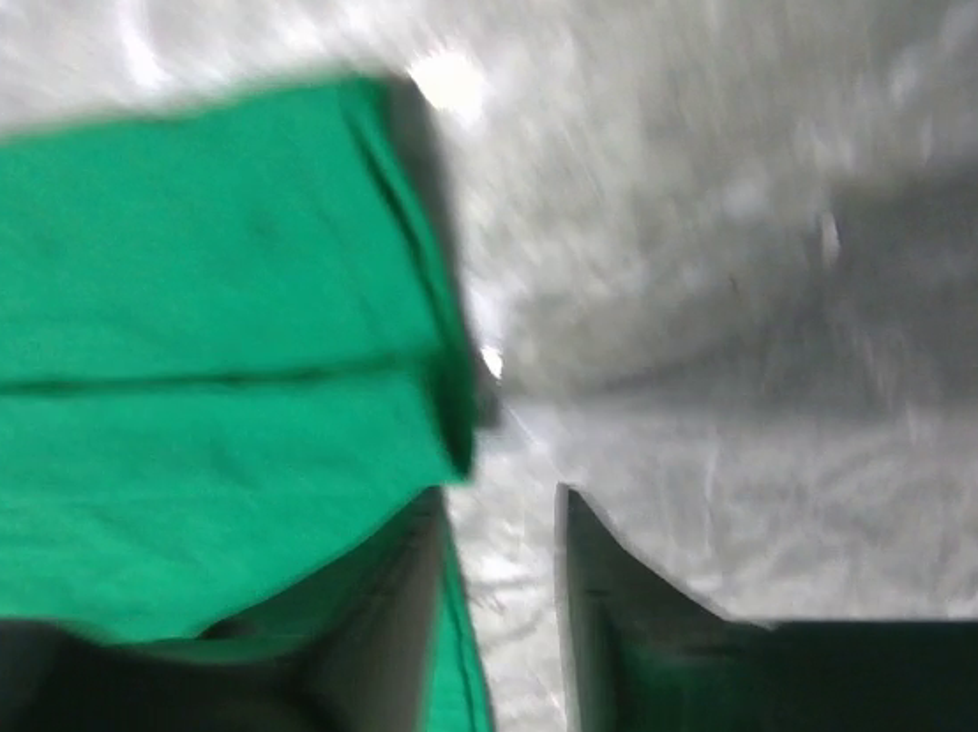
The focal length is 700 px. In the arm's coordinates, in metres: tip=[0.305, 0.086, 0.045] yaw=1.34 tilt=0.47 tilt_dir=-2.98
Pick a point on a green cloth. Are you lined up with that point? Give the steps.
Green cloth: at (210, 362)
Spot straight below the gripper: (531, 435)
Gap right in the picture ≈ -0.086 m
Gap up in the picture ≈ 0.016 m
Picture right, in the arm's axes = (cos(yaw), sin(yaw)) = (cos(1.34), sin(1.34)) = (0.229, 0.973)
Picture up, in the arm's axes = (-sin(yaw), cos(yaw)) = (-0.973, 0.229)
Move = gap right × picture right + gap up × picture up = -0.086 × (0.229, 0.973) + 0.016 × (-0.973, 0.229) = (-0.035, -0.080) m
Goal = tip + move = (0.305, 0.086) + (-0.035, -0.080) = (0.270, 0.006) m
Distance to move = √((-0.035)² + (-0.080)²) = 0.087 m
Lined up (within 0.02 m)? 0.087 ≥ 0.02, so no
